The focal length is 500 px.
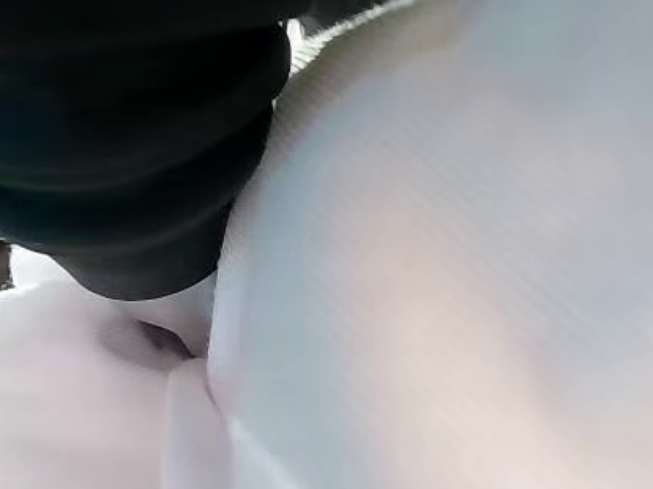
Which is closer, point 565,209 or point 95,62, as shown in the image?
point 95,62

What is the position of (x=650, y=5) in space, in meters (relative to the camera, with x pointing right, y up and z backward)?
(0.055, 0.041, -0.081)

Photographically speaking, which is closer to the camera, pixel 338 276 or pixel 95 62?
pixel 95 62

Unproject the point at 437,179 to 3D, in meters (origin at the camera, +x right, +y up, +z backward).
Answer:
(0.020, 0.012, -0.090)

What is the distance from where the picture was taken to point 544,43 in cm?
8.6

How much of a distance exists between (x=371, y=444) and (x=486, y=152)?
0.184ft

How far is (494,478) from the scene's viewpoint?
8.1 cm

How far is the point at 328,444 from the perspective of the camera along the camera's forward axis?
90 millimetres

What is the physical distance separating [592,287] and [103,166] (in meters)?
0.08

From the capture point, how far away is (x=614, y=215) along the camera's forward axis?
0.08m

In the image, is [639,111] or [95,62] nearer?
[95,62]

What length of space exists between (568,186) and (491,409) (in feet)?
0.13

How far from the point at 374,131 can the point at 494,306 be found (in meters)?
0.04

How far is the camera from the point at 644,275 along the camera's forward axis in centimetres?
7.7

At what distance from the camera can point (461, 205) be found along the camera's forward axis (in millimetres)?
87

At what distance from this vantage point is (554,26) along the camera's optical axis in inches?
3.28

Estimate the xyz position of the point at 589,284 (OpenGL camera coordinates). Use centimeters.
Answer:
(4.4, -0.7, -7.9)

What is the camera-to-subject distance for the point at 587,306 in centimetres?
7.9

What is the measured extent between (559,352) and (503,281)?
1.5 cm

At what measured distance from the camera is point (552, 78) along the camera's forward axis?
8.7 cm
